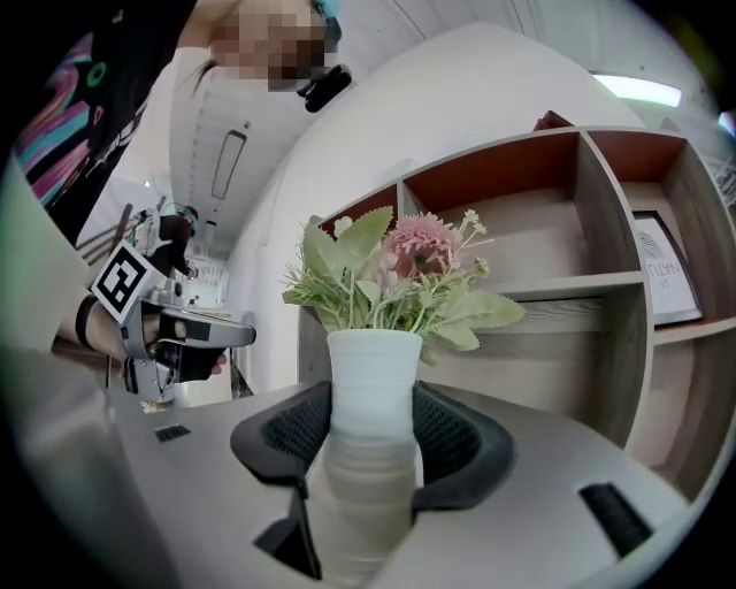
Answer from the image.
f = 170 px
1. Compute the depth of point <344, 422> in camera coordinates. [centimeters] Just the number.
7.9
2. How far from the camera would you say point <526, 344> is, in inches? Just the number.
8.9
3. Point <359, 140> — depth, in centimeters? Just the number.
57.9
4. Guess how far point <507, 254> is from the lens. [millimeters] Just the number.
271
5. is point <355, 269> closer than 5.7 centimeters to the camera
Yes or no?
no
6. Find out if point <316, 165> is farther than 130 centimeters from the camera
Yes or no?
no
